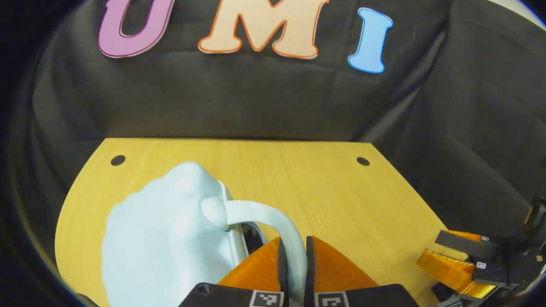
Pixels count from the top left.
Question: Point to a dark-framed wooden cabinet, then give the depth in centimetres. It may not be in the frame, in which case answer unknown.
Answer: unknown

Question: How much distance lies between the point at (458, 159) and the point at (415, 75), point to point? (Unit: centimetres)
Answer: ~48.6 cm.

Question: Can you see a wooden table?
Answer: Yes.

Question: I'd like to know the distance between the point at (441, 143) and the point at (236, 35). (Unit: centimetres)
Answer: ~97.0 cm.

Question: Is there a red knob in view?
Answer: No.

